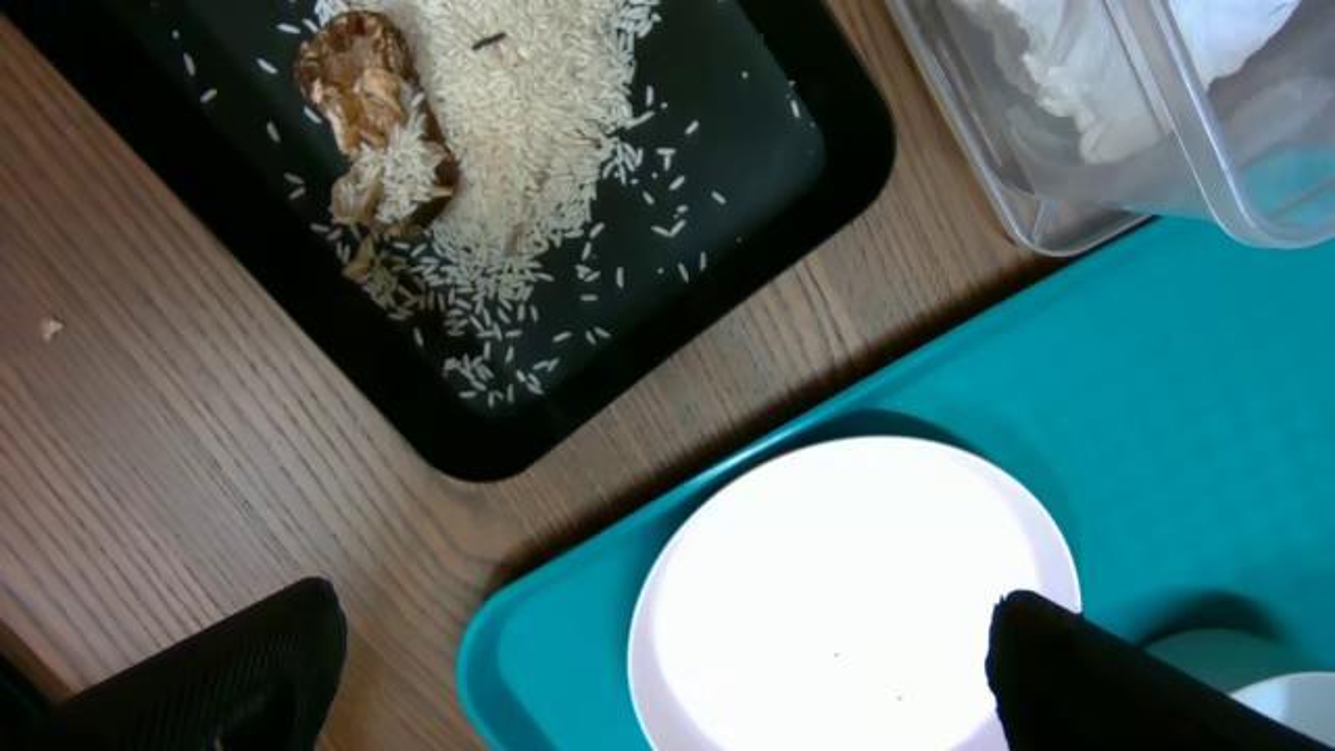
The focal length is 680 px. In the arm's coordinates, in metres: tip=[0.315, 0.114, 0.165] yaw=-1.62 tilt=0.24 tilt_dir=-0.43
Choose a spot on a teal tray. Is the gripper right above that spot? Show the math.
Teal tray: pixel (1133, 384)
Going straight down, the gripper lands at: (630, 371)
Offset right in the picture: about 0.207 m
Offset up in the picture: about -0.011 m
Picture right, in the arm's axes = (cos(yaw), sin(yaw)) = (cos(-1.62), sin(-1.62)) = (-0.049, -0.999)
Picture up, in the arm's axes = (-sin(yaw), cos(yaw)) = (0.999, -0.049)
Move = offset right * picture right + offset up * picture up = 0.207 * (-0.049, -0.999) + (-0.011) * (0.999, -0.049) = (-0.021, -0.206) m
Target = tip + move = (0.315, 0.114) + (-0.021, -0.206) = (0.294, -0.092) m
Distance to move = sqrt((-0.021)^2 + (-0.206)^2) = 0.207 m
Lined up (within 0.02 m)? 0.207 >= 0.02, so no
